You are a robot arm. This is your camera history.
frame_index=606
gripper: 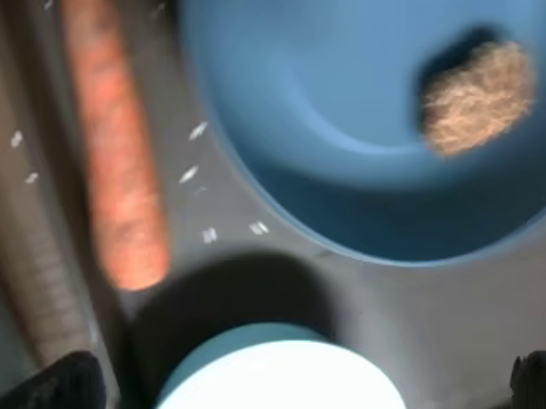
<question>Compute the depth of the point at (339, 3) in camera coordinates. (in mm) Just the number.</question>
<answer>248</answer>
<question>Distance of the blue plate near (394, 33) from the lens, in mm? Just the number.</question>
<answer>256</answer>
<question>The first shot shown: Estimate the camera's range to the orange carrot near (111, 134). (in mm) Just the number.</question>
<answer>218</answer>
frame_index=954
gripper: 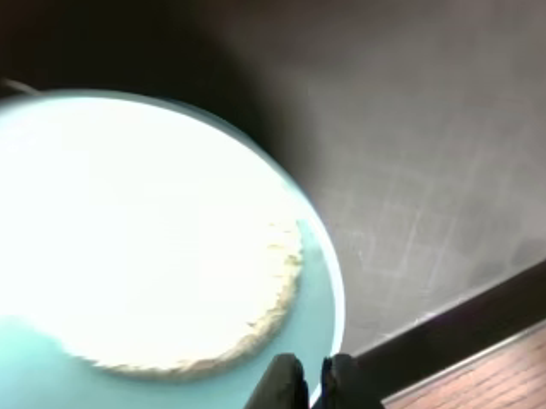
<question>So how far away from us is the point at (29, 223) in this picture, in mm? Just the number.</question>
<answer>178</answer>
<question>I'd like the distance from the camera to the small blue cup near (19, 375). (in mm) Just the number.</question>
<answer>183</answer>
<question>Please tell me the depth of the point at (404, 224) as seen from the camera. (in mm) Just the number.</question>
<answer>187</answer>
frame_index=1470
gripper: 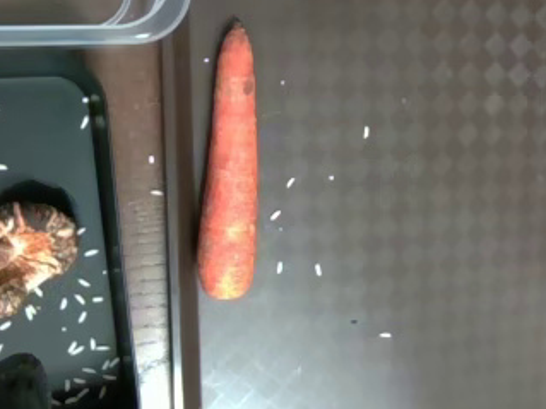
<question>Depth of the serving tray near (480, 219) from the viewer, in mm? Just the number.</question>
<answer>337</answer>
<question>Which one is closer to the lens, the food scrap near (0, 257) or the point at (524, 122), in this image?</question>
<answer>food scrap near (0, 257)</answer>
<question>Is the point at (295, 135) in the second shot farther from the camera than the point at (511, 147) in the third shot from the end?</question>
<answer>No.</answer>
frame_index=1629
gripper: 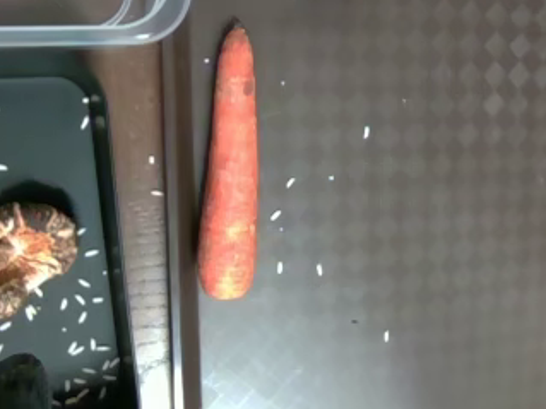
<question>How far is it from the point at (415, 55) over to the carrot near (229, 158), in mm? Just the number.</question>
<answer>124</answer>
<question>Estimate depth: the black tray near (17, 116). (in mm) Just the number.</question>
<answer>268</answer>
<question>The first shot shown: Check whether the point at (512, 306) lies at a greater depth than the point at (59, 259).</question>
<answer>Yes.</answer>
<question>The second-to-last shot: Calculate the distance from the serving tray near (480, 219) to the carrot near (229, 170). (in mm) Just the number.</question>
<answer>163</answer>
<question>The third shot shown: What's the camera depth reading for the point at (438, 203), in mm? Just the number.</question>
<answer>328</answer>
